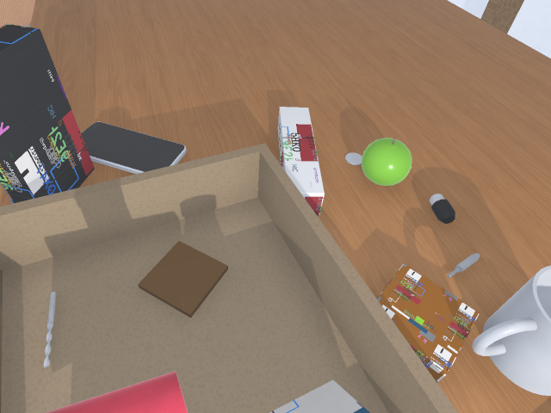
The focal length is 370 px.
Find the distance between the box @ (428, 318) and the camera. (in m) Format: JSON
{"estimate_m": 0.332}
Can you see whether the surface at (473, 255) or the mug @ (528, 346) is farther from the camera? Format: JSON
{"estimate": "surface at (473, 255)"}
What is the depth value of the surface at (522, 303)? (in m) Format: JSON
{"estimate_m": 0.304}
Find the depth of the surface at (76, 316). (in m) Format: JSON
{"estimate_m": 0.339}
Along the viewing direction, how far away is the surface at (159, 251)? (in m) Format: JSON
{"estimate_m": 0.394}
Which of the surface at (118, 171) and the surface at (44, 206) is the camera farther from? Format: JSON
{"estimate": "surface at (118, 171)"}
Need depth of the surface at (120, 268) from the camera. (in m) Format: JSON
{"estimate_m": 0.377}
